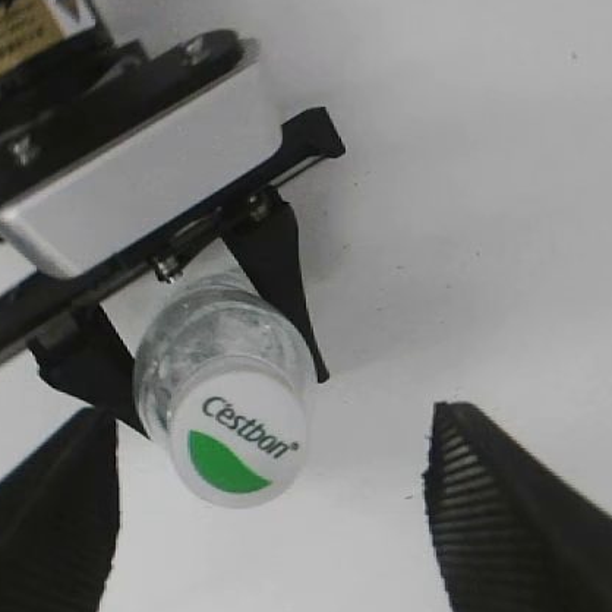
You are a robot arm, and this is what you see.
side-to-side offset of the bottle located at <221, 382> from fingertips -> About 12 millimeters to the left, I think.
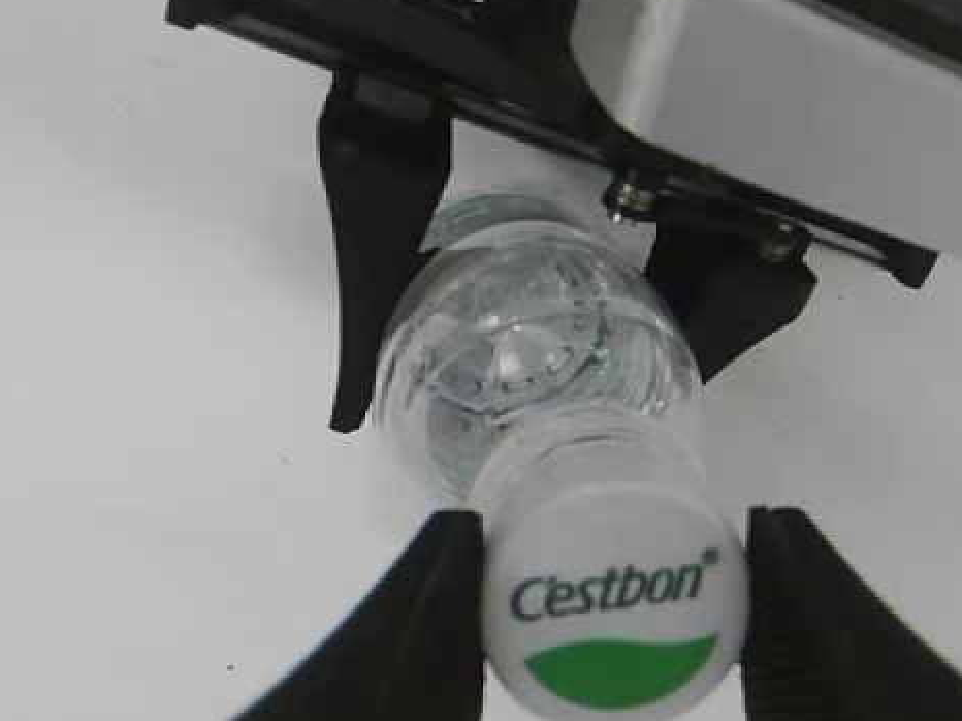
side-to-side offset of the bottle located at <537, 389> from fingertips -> About 12 millimeters to the left, I think.
